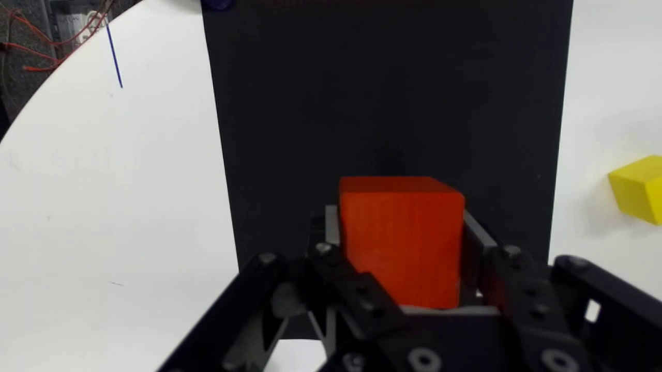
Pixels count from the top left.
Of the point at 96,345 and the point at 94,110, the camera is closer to the point at 94,110.
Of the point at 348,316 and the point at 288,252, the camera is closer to the point at 348,316.
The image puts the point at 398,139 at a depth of 16 inches.
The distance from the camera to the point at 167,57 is 16 inches.
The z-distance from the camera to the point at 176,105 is 16 inches.
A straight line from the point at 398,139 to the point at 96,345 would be 18 inches long.
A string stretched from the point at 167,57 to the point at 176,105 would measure 2 inches.
